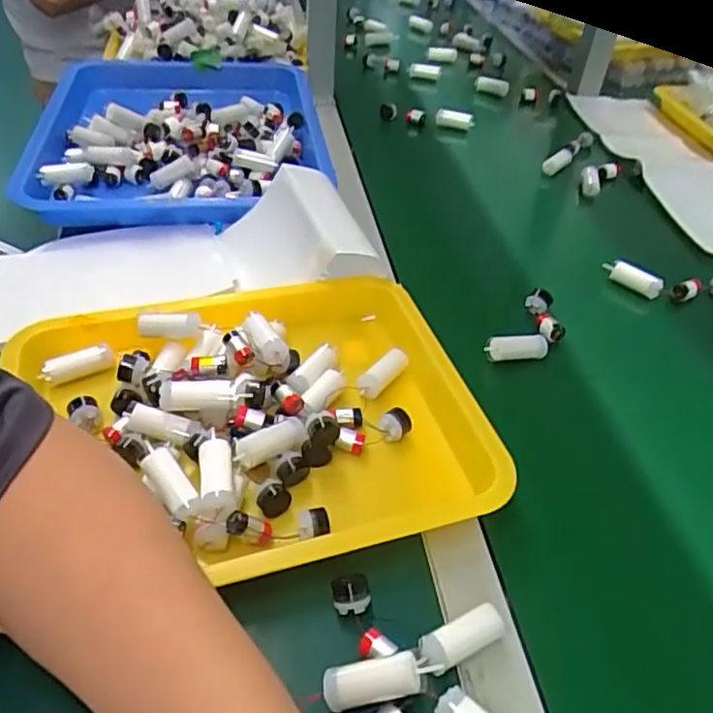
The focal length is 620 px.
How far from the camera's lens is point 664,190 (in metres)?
0.883

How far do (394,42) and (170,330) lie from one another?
104.6cm

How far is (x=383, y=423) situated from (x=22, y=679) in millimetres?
264

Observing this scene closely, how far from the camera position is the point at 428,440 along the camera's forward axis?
459 mm

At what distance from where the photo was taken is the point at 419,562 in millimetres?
382

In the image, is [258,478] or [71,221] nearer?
[258,478]

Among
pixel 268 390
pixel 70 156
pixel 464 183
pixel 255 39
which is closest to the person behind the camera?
pixel 268 390

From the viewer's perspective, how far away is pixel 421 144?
1.014 meters

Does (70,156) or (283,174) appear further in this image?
(70,156)

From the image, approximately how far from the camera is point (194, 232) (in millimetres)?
672

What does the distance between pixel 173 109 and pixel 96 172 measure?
0.172 metres

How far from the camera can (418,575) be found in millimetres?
382

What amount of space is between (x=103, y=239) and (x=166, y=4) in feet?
2.253

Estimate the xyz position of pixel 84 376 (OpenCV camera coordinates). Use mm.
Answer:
(-219, 16, 502)

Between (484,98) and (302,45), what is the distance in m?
0.336

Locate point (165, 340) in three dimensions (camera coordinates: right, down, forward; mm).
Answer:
(-156, -13, 507)

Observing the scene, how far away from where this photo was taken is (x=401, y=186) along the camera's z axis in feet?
3.748

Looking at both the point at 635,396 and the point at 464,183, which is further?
the point at 464,183

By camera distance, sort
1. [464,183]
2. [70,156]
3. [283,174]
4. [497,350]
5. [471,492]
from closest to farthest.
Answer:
1. [471,492]
2. [497,350]
3. [283,174]
4. [70,156]
5. [464,183]

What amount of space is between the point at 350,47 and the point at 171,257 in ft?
2.809

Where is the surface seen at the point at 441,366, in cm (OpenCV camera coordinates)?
(6.6, 0.8, 48.8)

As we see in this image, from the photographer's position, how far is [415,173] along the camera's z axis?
109.6 centimetres

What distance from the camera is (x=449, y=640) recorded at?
35.0cm
